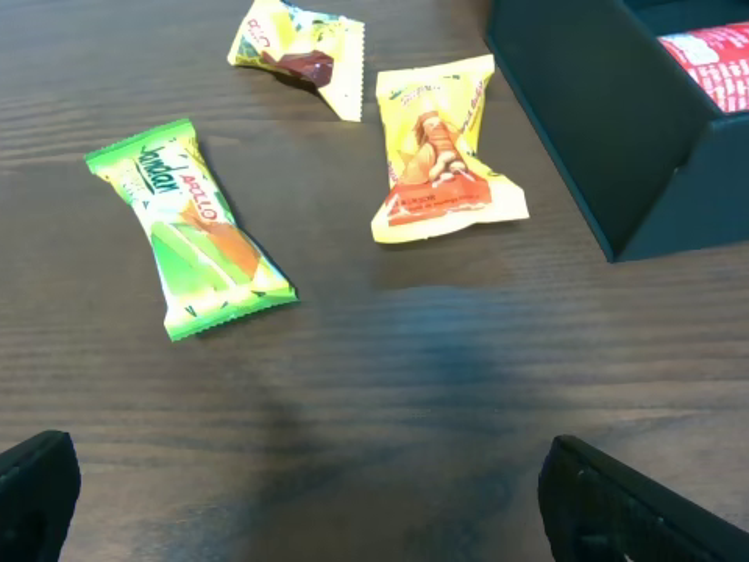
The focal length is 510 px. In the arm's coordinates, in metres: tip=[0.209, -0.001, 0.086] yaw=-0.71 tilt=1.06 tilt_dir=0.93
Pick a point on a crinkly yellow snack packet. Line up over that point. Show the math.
Crinkly yellow snack packet: pixel (295, 41)
Spot straight below the gripper: (333, 539)
Error right in the picture ≈ -0.013 m
Error up in the picture ≈ 0.253 m
Picture right, in the arm's axes = (cos(yaw), sin(yaw)) = (cos(-0.71), sin(-0.71)) = (0.758, -0.652)
Picture up, in the arm's axes = (-sin(yaw), cos(yaw)) = (0.652, 0.758)
Move = error right × picture right + error up × picture up = -0.013 × (0.758, -0.652) + 0.253 × (0.652, 0.758) = (0.155, 0.200) m
Goal = tip + move = (0.209, -0.001) + (0.155, 0.200) = (0.364, 0.199) m
Length of the move = √(0.155² + 0.200²) = 0.253 m
Lined up already (within 0.02 m)? 0.253 ≥ 0.02, so no
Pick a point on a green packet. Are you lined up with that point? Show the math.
Green packet: pixel (223, 280)
Spot straight below the gripper: (333, 539)
Error right in the picture ≈ -0.042 m
Error up in the picture ≈ 0.095 m
Picture right, in the arm's axes = (cos(yaw), sin(yaw)) = (cos(-0.71), sin(-0.71)) = (0.758, -0.652)
Picture up, in the arm's axes = (-sin(yaw), cos(yaw)) = (0.652, 0.758)
Move = error right × picture right + error up × picture up = -0.042 × (0.758, -0.652) + 0.095 × (0.652, 0.758) = (0.030, 0.099) m
Goal = tip + move = (0.209, -0.001) + (0.030, 0.099) = (0.239, 0.098) m
Length of the move = √(0.030² + 0.099²) = 0.103 m
Lined up (within 0.02 m)? 0.103 ≥ 0.02, so no
